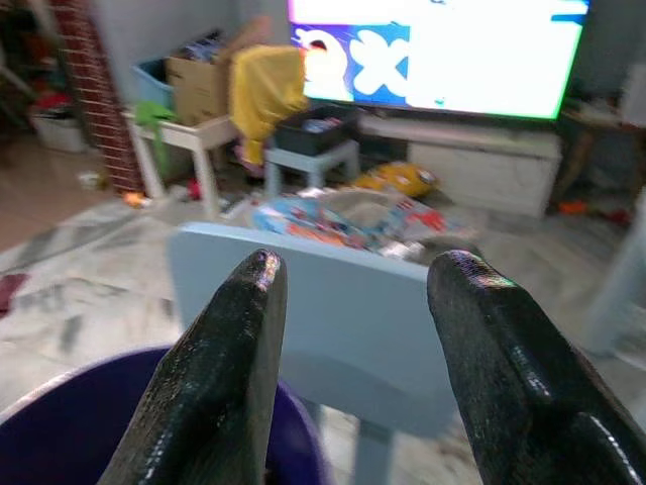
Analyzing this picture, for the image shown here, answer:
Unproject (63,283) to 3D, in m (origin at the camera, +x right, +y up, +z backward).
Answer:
(-0.800, -0.144, -1.238)

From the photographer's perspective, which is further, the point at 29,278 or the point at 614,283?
the point at 29,278

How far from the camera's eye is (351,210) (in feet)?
3.738

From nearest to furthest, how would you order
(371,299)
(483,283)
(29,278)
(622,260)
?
(483,283) < (371,299) < (622,260) < (29,278)

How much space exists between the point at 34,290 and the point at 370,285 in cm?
125.8

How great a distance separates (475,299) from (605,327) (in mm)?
1095

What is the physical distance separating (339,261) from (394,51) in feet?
4.507

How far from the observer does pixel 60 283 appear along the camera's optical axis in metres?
1.239

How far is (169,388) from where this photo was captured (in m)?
0.058

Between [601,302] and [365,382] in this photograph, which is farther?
[601,302]

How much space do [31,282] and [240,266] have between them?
146.9 cm

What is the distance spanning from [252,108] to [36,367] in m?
0.953

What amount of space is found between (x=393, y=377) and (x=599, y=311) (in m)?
0.809

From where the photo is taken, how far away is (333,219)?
1084 mm

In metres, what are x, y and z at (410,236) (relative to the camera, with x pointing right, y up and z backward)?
(0.235, -0.001, -1.094)

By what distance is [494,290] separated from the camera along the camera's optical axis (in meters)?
0.075

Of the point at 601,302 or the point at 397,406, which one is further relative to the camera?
the point at 601,302

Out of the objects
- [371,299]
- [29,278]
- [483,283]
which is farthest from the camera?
[29,278]

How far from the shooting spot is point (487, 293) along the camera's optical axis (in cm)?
7.4

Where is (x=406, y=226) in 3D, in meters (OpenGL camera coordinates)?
(0.233, 0.027, -1.138)

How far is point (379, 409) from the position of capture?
41.7cm

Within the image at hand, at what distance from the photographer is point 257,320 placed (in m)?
0.068

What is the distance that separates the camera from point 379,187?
1.364 metres
